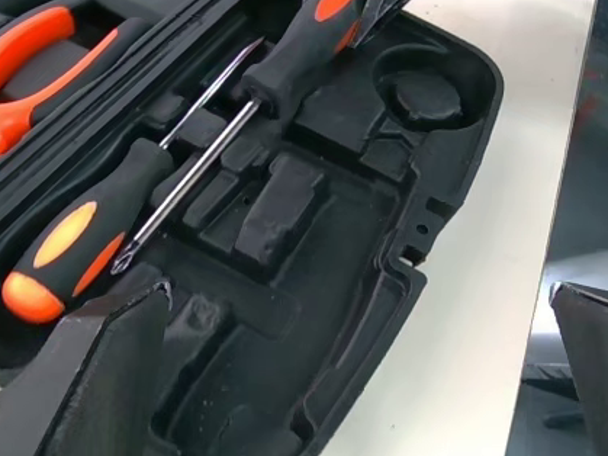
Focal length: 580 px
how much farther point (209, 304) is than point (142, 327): 4.5 inches
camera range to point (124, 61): 10.0 inches
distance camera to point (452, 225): 10.2 inches
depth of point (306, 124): 10.2 inches
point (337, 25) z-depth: 10.4 inches
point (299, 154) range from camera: 10.2 inches
